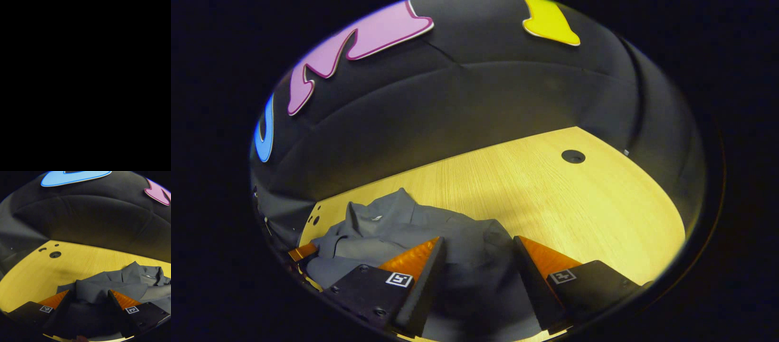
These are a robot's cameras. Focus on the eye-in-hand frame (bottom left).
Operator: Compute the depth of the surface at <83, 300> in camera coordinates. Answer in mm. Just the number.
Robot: 149
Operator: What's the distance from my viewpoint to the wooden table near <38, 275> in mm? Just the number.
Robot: 219
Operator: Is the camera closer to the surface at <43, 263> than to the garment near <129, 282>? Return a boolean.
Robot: false
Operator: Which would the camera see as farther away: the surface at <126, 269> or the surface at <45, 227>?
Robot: surface at <45, 227>
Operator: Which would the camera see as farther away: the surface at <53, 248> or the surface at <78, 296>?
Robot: surface at <53, 248>
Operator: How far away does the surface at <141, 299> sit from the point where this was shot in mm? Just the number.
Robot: 136
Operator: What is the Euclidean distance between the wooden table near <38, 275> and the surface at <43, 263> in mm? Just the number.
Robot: 70
